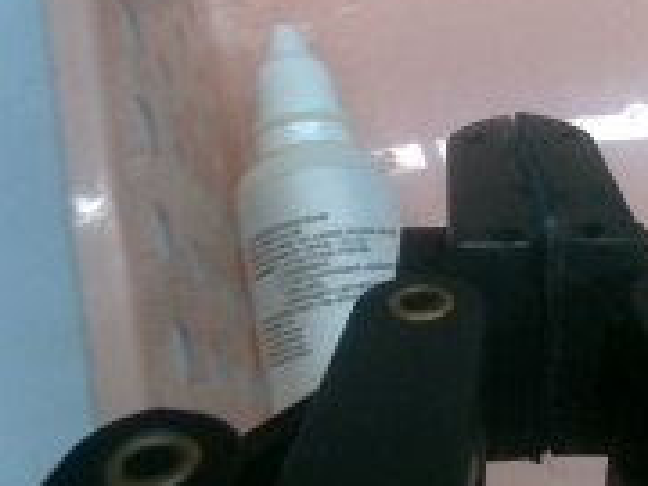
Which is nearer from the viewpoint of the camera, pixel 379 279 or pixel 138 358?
pixel 138 358

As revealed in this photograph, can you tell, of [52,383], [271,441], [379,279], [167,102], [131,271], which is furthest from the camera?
[52,383]

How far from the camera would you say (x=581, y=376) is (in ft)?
0.273

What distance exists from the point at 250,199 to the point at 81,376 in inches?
2.14

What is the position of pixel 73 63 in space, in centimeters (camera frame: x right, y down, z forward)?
(-2.8, -2.1, 9.5)

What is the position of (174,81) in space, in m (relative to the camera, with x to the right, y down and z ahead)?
(-0.021, -0.024, 0.121)

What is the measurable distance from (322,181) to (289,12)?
6.2 cm

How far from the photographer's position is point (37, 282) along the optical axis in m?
0.175

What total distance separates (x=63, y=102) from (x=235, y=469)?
0.051 metres

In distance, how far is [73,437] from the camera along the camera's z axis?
166 millimetres

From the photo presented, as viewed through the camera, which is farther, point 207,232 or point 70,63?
point 207,232

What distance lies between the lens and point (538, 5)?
185mm

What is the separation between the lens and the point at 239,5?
18.8 centimetres

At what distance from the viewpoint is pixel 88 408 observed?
0.549 ft

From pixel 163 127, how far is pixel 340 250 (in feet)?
0.140

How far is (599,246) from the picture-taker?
0.081 metres

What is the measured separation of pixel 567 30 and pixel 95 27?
0.404 feet

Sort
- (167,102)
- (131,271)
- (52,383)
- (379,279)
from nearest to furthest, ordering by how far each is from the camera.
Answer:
(131,271)
(167,102)
(379,279)
(52,383)

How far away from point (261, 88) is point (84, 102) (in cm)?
6.8

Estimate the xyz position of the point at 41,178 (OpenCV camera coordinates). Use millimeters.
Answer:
(-59, -14, 181)

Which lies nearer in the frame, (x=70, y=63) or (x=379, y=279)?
(x=70, y=63)

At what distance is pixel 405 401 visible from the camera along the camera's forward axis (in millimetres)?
66

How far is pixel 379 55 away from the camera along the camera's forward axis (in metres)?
0.183
